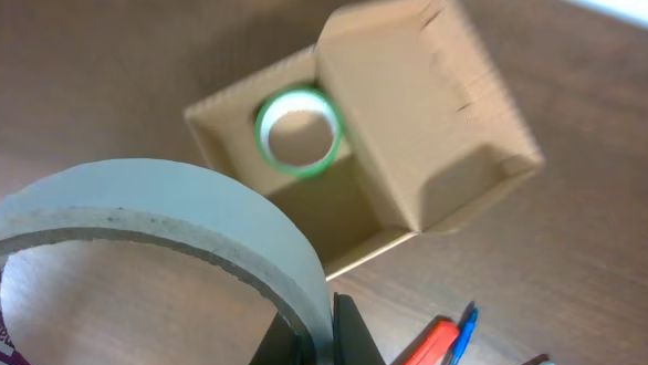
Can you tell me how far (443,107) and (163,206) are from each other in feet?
1.114

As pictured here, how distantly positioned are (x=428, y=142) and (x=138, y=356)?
400 mm

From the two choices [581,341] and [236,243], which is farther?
[581,341]

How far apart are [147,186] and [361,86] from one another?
0.953ft

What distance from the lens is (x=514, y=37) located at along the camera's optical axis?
430mm

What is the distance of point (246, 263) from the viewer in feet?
0.222

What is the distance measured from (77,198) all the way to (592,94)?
0.523 metres

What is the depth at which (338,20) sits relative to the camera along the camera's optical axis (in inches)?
12.84

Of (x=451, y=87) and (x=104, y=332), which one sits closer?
(x=451, y=87)

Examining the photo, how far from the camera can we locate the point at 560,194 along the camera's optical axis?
41.7 centimetres

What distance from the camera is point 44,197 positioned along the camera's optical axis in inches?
2.56

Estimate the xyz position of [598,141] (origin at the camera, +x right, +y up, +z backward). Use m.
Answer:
(0.323, 0.049, -0.421)

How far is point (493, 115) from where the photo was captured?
1.164ft

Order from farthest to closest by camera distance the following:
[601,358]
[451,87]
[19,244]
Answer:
1. [601,358]
2. [451,87]
3. [19,244]

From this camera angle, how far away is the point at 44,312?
0.412 m

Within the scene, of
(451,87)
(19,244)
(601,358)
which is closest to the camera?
(19,244)

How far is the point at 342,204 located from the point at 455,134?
14.5cm

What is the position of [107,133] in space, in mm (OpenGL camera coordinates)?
(-260, 59, -425)

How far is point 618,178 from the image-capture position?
41.8 cm

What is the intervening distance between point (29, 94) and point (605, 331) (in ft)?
2.403

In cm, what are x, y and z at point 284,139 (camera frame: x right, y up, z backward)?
(-4.6, 5.0, -42.3)

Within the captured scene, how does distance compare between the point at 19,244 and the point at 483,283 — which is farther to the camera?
the point at 483,283

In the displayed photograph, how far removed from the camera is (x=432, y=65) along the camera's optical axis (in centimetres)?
36.7
